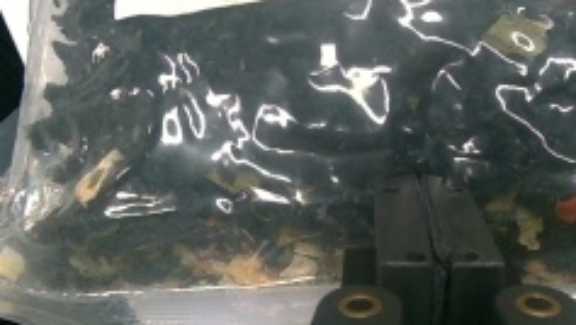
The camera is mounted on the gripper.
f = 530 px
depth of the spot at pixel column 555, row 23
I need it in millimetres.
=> 97 millimetres, roughly.
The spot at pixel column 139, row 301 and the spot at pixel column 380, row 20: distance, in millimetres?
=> My estimate is 76 millimetres.
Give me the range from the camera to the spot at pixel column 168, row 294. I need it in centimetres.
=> I'd say 11.3 centimetres.
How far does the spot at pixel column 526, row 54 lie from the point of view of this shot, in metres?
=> 0.095 metres, roughly.
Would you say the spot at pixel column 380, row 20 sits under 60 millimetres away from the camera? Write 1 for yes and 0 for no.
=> 0
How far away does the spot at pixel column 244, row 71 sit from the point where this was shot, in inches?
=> That's 4.4 inches.
